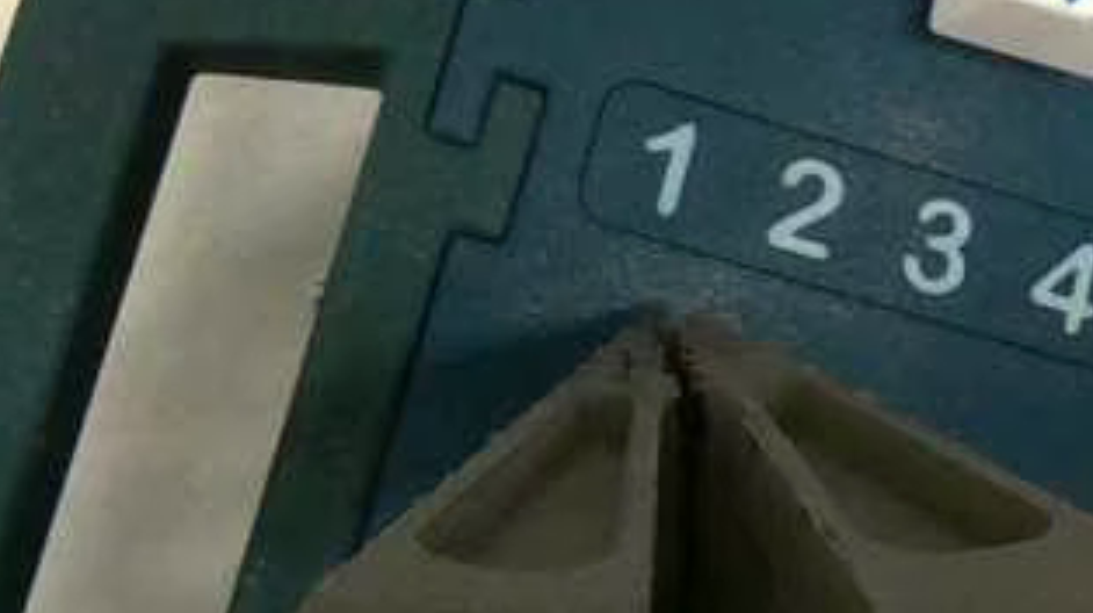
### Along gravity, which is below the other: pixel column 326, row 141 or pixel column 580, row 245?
Pixel column 326, row 141

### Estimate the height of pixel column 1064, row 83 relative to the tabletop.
8.8 cm

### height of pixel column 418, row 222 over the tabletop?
8.9 cm

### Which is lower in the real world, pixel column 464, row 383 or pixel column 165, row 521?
Pixel column 165, row 521

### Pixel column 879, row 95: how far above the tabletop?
8.9 cm

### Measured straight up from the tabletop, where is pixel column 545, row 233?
8.9 cm

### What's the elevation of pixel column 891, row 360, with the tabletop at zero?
8.8 cm

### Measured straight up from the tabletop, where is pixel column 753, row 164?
8.9 cm

